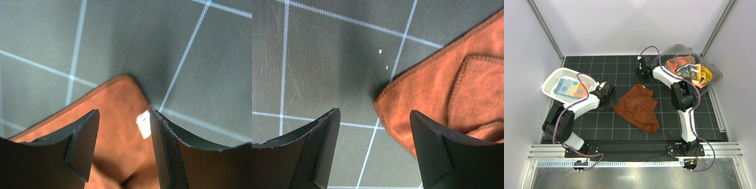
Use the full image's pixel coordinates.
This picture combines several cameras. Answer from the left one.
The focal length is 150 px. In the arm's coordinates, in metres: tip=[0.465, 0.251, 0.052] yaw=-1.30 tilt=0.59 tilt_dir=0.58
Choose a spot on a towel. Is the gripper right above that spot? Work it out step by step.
Towel: at (114, 110)
Where the gripper would land: (129, 102)
Gap right in the image ~ -0.018 m
Gap up in the image ~ -0.012 m
Image right, in the arm's axes = (cos(yaw), sin(yaw)) = (cos(-1.30), sin(-1.30)) = (0.267, -0.964)
Image up, in the arm's axes = (-sin(yaw), cos(yaw)) = (0.964, 0.267)
Move = gap right * image right + gap up * image up = -0.018 * (0.267, -0.964) + (-0.012) * (0.964, 0.267) = (-0.016, 0.014) m
New position = tip + move = (0.465, 0.251) + (-0.016, 0.014) = (0.449, 0.265) m
Distance to move = sqrt((-0.016)**2 + 0.014**2) = 0.021 m
Lined up (within 0.02 m)? 0.021 >= 0.02, so no
